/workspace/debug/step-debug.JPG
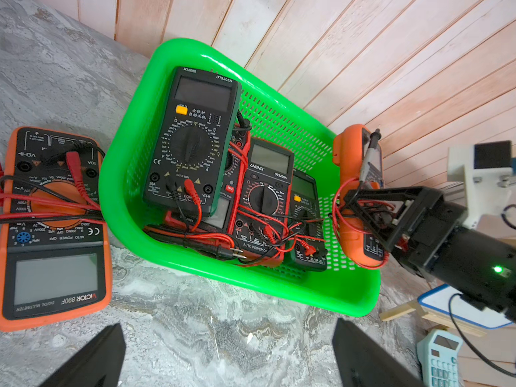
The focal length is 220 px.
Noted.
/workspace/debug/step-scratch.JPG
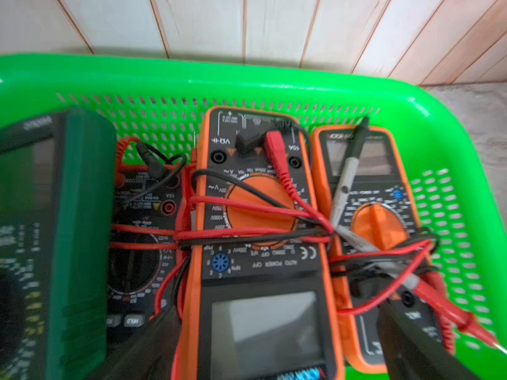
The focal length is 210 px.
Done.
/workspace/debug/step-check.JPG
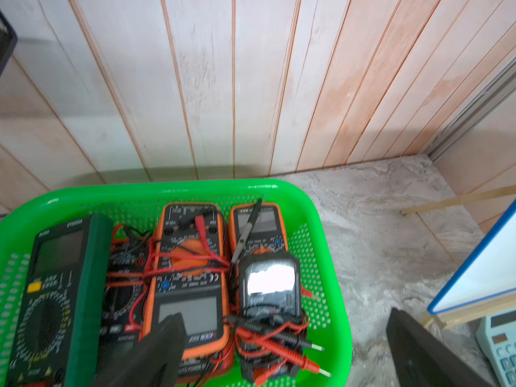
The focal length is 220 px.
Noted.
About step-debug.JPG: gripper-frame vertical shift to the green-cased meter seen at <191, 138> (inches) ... 1.5 up
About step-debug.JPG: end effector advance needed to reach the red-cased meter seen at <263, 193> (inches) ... 9.2
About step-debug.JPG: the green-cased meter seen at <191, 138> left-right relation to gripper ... left
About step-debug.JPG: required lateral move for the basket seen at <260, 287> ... right
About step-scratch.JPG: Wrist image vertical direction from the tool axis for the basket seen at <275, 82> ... up
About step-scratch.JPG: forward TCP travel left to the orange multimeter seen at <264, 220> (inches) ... 1.7
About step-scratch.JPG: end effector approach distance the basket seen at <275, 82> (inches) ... 4.4
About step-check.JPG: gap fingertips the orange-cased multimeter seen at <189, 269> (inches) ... 7.3
